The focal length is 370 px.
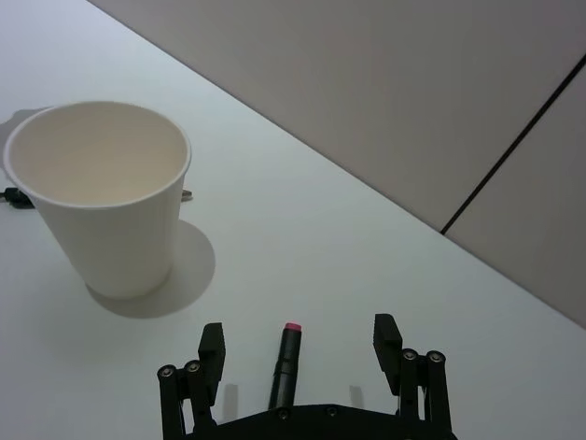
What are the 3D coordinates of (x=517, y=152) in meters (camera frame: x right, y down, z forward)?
(0.178, -0.053, 0.291)

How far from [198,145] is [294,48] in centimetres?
14.1

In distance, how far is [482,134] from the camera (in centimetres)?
30.0

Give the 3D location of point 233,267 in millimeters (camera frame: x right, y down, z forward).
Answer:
(-49, 39, 304)

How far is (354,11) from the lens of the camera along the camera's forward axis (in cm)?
31.2

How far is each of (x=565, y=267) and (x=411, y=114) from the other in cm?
18.7

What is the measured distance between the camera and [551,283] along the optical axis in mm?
332

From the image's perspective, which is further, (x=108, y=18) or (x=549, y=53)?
(x=108, y=18)

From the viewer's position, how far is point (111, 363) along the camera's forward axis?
0.235 meters

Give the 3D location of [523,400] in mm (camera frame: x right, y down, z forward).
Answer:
(182, 143, 289)

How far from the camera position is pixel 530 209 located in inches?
12.13

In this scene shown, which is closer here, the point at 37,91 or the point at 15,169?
the point at 15,169

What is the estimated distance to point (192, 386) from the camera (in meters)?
0.138

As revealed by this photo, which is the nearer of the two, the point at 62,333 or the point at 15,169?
the point at 15,169

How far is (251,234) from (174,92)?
0.736 feet

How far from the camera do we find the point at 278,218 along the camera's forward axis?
0.353m

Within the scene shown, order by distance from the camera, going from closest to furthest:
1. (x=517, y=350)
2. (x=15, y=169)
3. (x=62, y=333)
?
1. (x=15, y=169)
2. (x=62, y=333)
3. (x=517, y=350)

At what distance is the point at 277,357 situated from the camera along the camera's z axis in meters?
0.264

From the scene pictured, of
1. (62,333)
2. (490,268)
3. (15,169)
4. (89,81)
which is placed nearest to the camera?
(15,169)

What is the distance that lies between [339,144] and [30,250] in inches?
11.74

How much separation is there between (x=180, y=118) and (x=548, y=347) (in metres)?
0.430

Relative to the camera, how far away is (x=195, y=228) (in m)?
0.321

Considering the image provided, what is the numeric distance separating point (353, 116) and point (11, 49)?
0.398 m
